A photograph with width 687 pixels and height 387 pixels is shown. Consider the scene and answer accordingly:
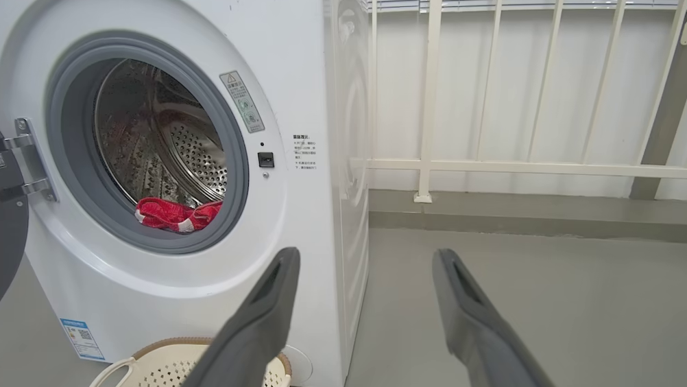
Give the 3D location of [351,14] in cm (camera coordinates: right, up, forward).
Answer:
(1.3, 28.5, 53.6)

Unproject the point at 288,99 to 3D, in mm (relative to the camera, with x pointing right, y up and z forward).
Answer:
(-68, 118, 429)

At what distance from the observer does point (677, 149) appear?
1.163 metres

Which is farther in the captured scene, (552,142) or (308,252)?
(552,142)

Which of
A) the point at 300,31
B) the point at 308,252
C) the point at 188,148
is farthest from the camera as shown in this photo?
the point at 188,148

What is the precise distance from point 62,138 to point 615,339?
1124mm

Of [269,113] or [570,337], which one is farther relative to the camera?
[570,337]

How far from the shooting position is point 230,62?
17.34 inches

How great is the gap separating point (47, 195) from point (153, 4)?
15.12 inches

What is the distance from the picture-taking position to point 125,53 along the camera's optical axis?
1.502ft

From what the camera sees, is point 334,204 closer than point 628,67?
Yes

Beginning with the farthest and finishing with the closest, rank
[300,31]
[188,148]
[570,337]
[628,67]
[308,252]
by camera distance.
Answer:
[628,67], [188,148], [570,337], [308,252], [300,31]

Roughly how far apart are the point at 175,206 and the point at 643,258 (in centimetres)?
127.9

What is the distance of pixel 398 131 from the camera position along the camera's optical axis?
4.216ft

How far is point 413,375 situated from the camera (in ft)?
2.105

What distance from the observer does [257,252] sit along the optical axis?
0.541 metres

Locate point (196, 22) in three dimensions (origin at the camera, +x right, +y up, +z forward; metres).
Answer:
(-0.185, 0.215, 0.427)

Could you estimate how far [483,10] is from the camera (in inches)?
44.17

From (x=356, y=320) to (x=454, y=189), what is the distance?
84.4 cm

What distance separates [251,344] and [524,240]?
1.219m

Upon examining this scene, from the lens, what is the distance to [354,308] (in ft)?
2.288

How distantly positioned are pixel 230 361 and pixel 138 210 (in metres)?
0.651

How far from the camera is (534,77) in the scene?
1.178 m
